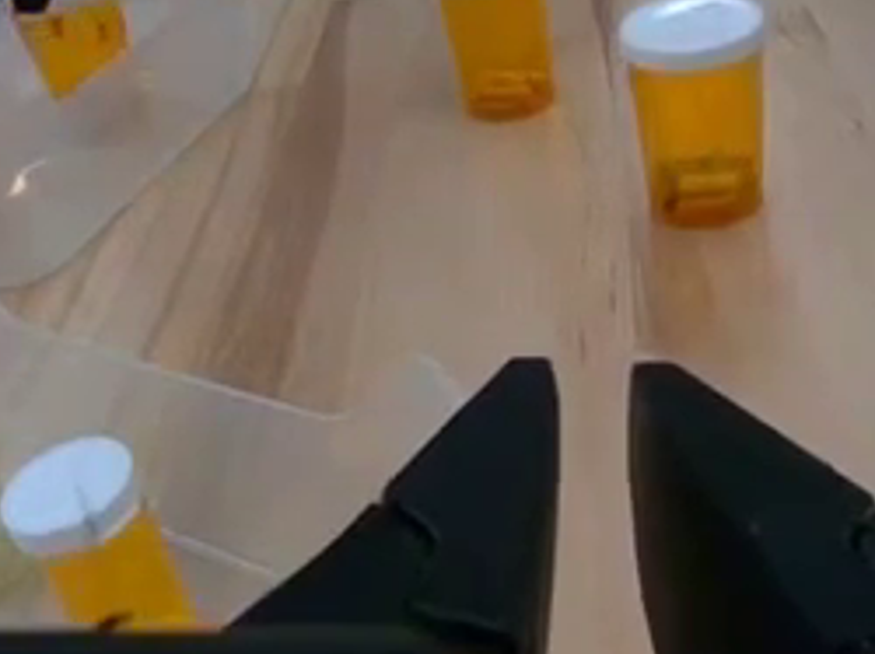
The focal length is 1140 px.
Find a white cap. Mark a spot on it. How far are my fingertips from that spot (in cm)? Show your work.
Where the fingertips would meet: pixel (610, 427), depth: about 11.0 cm
White cap: pixel (694, 29), depth: about 35.3 cm
Forward = object depth - fingertip depth = 35.3 - 11.0 = 24.3 cm
Right of the fingertips: about 4.9 cm
Down from the fingertips: about -8.1 cm
Distance = sqrt(forward^2 + right^2 + down^2) = sqrt(24.3^2 + 4.9^2 + (-8.1)^2) = 26.1 cm
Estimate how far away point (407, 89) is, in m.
0.51
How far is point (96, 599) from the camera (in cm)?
22.7
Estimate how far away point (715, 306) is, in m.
0.34
